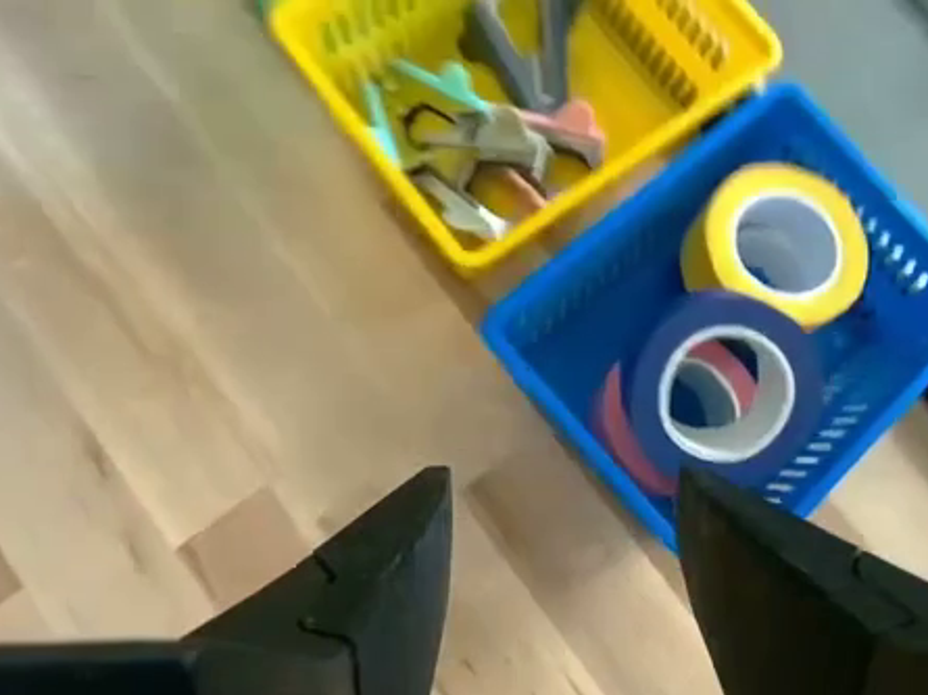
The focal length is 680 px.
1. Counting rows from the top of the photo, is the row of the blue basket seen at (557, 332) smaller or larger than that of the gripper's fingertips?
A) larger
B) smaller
B
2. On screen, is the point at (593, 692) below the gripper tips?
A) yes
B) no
A
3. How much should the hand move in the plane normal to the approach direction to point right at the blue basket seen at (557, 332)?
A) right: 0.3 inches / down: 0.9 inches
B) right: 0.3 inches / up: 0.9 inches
A
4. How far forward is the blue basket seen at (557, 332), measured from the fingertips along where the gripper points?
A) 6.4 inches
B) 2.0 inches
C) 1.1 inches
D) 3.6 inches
A
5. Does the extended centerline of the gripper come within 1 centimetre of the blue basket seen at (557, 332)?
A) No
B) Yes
A
